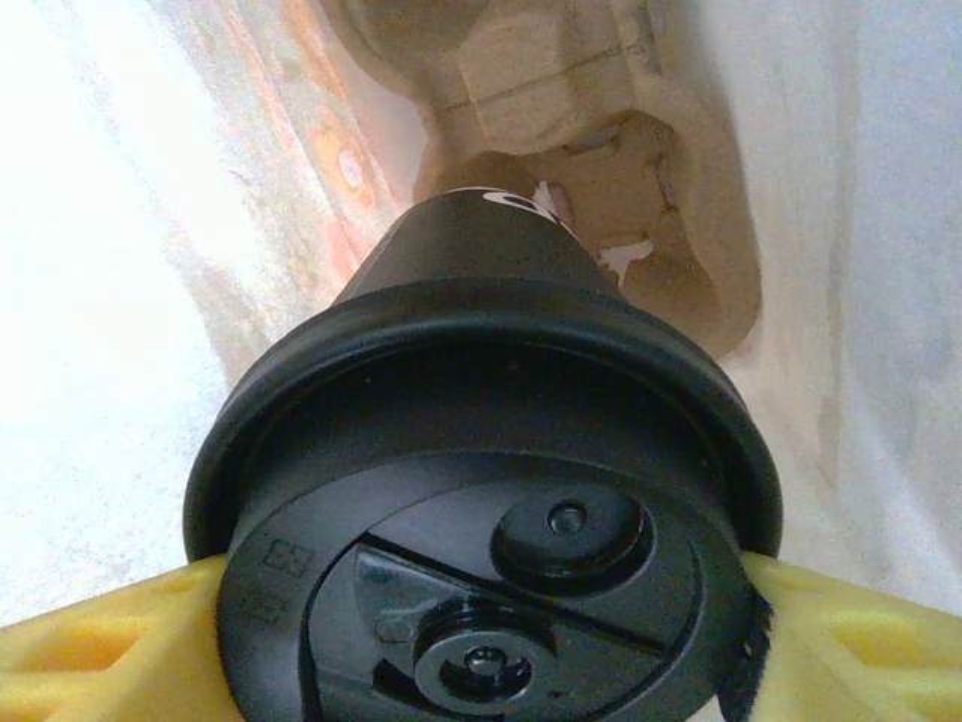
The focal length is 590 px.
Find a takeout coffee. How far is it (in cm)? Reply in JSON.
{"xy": [481, 453], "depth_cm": 6.1}
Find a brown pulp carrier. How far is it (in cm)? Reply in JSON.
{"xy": [617, 181], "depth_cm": 19.3}
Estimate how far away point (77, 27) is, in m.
0.215
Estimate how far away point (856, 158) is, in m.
0.214
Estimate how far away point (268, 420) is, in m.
0.074
